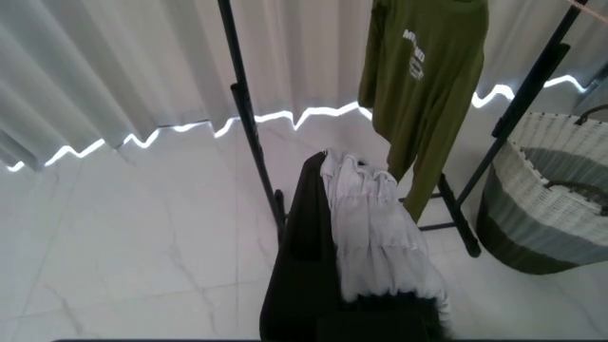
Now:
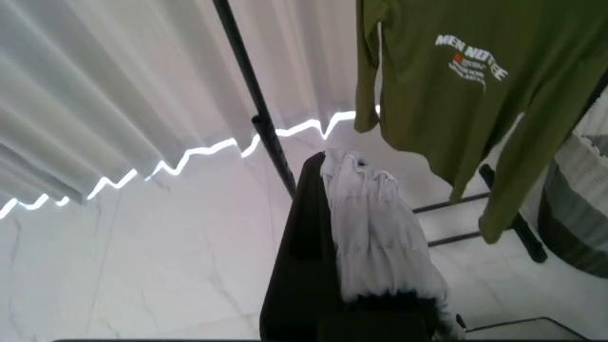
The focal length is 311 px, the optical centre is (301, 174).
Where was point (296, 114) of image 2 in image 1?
[271, 101]
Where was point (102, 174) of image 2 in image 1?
[65, 141]
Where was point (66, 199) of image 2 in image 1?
[20, 164]
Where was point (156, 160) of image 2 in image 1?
[126, 132]
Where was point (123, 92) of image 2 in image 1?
[100, 58]
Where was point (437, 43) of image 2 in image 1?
[404, 37]
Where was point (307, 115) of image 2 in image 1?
[281, 105]
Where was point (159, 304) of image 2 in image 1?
[113, 274]
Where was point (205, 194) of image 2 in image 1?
[172, 171]
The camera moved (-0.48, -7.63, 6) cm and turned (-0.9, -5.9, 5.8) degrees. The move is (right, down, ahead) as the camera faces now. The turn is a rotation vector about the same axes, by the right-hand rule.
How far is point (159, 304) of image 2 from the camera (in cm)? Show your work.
Match in image 1: (113, 274)
Lens distortion: small
Corrected for the turn = (113, 274) rotated by (0.9, 5.9, -5.8) degrees = (165, 279)
Disparity in y = 279 − 304 = -25 px
Pixels from centre = 279 − 174 = 105 px
Depth = (focal length × move down − pixels from centre × move ahead) / disparity = (311 × (-7.63) − 105 × 6) / (-25) = (-2372.93 − 630) / (-25) = -3002.93 / (-25) = 120.1 cm
